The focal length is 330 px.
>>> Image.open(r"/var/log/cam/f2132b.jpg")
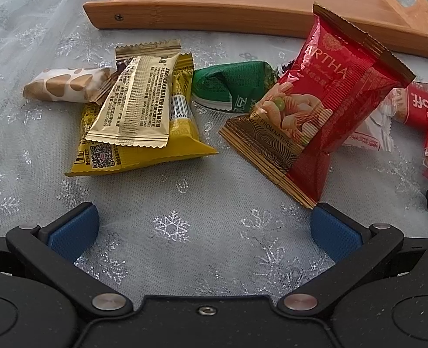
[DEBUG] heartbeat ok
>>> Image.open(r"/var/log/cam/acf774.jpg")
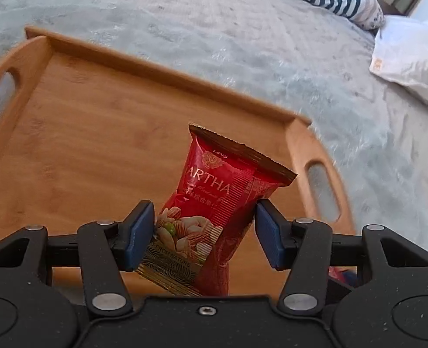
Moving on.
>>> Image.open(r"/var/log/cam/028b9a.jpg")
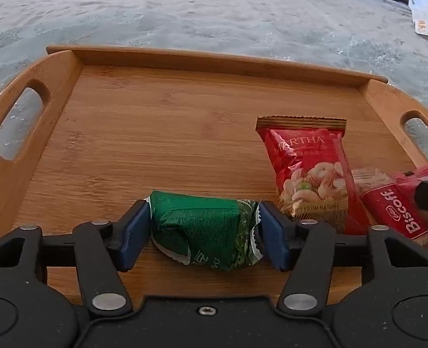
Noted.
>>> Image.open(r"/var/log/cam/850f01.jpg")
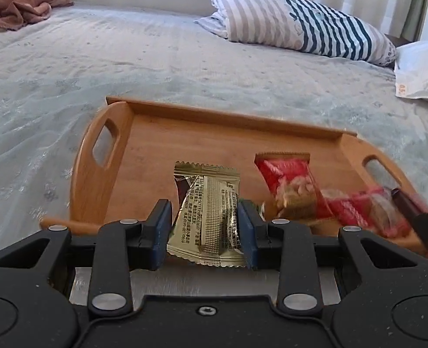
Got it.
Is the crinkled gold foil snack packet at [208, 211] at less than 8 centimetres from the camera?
No

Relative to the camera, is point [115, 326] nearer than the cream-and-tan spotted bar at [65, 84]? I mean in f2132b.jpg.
Yes

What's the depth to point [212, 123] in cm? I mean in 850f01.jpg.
Somewhere near 44.1 centimetres.

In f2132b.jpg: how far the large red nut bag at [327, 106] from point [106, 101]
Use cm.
11.2 centimetres or so.

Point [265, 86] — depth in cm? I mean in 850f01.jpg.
That's 67.3 centimetres.

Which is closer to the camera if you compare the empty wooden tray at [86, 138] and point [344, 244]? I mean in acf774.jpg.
The nearer one is point [344, 244].

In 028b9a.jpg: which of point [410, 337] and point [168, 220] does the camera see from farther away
Point [168, 220] is further.

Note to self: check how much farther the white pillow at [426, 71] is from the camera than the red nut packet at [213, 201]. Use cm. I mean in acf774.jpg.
Just about 66.3 centimetres.

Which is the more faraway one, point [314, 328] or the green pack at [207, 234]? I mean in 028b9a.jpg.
The green pack at [207, 234] is deeper.

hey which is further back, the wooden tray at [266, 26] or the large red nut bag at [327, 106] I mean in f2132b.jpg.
My answer is the wooden tray.

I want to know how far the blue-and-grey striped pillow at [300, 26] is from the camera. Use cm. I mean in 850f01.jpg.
Roughly 117.5 centimetres.

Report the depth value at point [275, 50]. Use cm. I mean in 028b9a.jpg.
38.8 centimetres, roughly.

